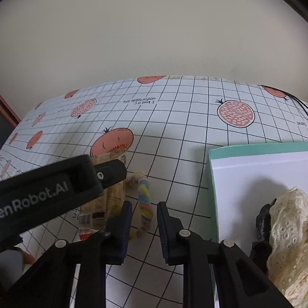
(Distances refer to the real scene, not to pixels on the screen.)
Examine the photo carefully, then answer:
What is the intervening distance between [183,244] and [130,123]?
0.643 feet

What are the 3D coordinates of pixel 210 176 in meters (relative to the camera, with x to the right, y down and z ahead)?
(0.049, 0.019, 0.117)

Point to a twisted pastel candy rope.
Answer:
(146,206)

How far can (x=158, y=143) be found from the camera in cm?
19.0

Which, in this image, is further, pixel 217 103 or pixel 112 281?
pixel 217 103

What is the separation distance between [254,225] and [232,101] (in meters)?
0.20

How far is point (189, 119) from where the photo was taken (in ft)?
0.68

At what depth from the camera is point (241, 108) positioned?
20.1 centimetres

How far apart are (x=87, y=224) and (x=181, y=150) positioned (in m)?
0.13

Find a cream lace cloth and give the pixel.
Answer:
(294, 232)

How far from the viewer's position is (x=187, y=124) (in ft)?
0.66

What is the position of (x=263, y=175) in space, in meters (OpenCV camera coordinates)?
(0.123, 0.020, 0.128)

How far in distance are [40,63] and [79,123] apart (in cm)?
47.3

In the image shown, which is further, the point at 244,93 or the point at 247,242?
the point at 244,93

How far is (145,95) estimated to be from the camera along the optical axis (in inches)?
10.80

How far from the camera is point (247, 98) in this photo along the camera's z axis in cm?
21.3

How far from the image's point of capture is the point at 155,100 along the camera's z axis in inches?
10.00

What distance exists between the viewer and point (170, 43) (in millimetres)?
267

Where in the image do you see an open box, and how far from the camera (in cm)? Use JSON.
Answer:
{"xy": [258, 151], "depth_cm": 12.6}
